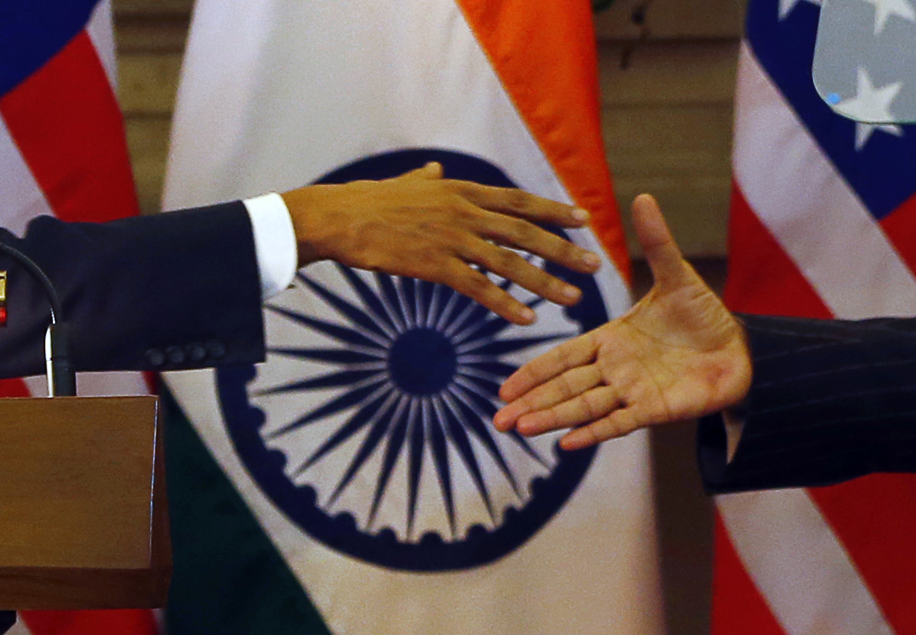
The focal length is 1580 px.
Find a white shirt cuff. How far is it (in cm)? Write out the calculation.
Location: (273, 242)
Edges: (266, 194), (278, 292)
Size in pixels = sqrt((278 - 266)**2 + (292 - 194)**2) = 99 px
True size ~ 7.0 cm
Distance = focal length * true size / size in pixels = 1580 * 7.0 / 99 = 111.7 cm
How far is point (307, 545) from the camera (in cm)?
140.5
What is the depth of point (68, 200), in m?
1.36
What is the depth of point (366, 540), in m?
1.41
